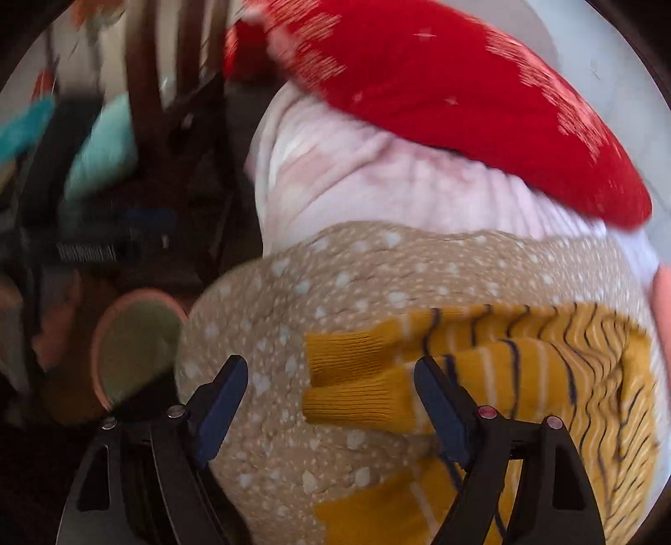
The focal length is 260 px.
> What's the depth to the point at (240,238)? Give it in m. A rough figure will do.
Approx. 0.82 metres
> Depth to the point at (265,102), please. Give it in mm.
Approx. 456 millimetres
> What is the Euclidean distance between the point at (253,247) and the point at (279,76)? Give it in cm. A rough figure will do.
Approx. 55 centimetres
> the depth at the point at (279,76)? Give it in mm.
Approx. 384 millimetres
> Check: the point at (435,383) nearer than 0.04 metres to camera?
No
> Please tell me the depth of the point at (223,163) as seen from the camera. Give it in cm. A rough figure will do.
Approx. 58 centimetres
